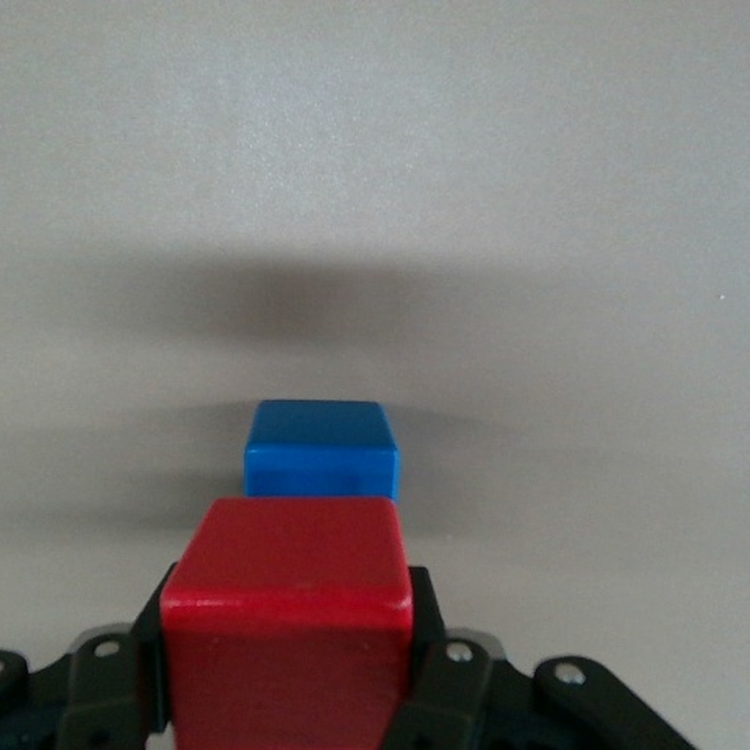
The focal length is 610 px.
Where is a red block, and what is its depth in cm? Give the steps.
Pixel: (288, 592)
Opposite edges: (163, 623), (411, 623)
Size in the image = 411 - 163 = 248 px
Real size ≈ 4.8 cm
Distance = focal length * real size / size in the image = 610 * 4.8 / 248 = 11.8 cm
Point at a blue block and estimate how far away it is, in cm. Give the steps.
Pixel: (310, 449)
Opposite edges: (246, 447), (397, 450)
Size in the image = sqrt((397 - 246)^2 + (450 - 447)^2) = 151 px
Real size ≈ 4.8 cm
Distance = focal length * real size / size in the image = 610 * 4.8 / 151 = 19.4 cm
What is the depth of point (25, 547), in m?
0.25
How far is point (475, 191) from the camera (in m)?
0.22
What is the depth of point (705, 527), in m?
0.26
